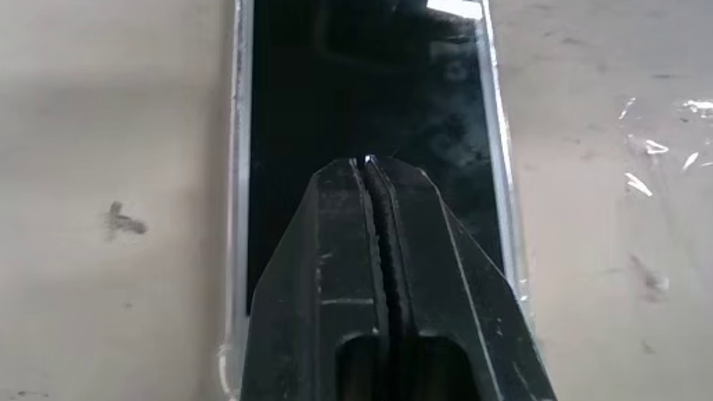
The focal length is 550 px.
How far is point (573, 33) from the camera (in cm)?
13.2
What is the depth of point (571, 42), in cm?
13.2
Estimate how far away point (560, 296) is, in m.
0.111
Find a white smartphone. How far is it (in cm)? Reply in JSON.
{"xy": [414, 86], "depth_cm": 12.1}
